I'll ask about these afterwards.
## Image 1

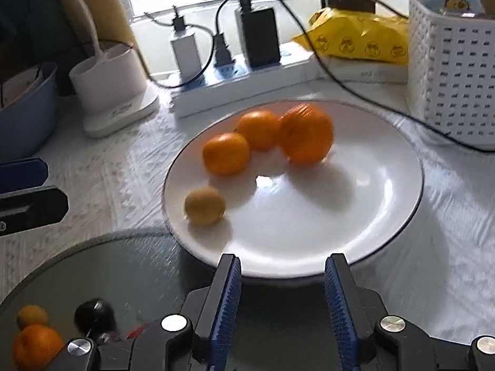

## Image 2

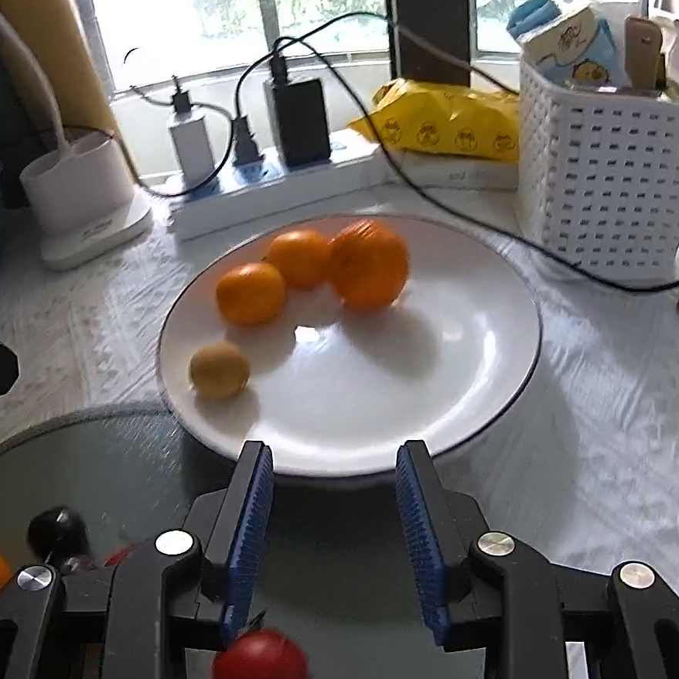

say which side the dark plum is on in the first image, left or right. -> left
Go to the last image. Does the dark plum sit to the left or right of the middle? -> left
